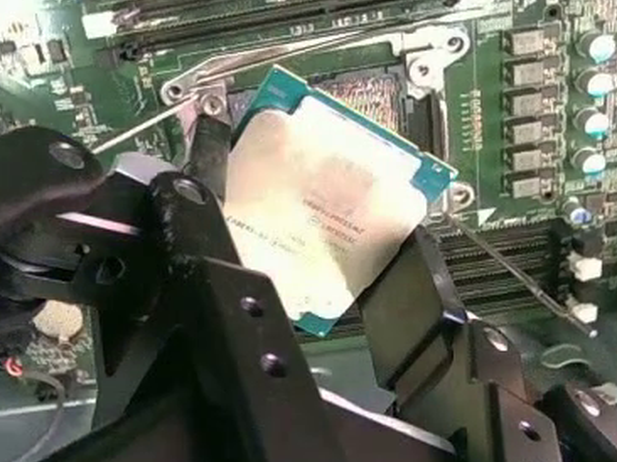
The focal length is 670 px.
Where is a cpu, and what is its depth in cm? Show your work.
Pixel: (343, 218)
Edges: (230, 159), (391, 257)
Apparent size = sqrt((391 - 230)^2 + (257 - 159)^2) = 188 px
Actual size: about 4.2 cm
Distance from the camera = focal length * actual size / apparent size = 670 * 4.2 / 188 = 15.0 cm
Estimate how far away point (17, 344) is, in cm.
26.8
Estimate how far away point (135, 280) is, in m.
0.11
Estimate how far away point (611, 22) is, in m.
0.22
